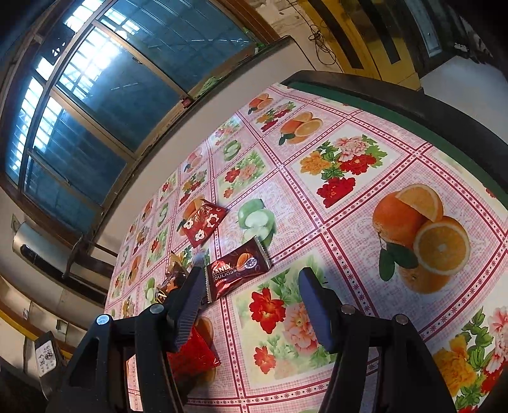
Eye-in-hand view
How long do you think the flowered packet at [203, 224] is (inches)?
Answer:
I'd guess 2.7 inches.
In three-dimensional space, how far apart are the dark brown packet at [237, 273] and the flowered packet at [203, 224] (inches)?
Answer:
Looks like 4.5 inches.
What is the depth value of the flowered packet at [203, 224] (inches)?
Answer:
The flowered packet at [203, 224] sits about 10.9 inches away.
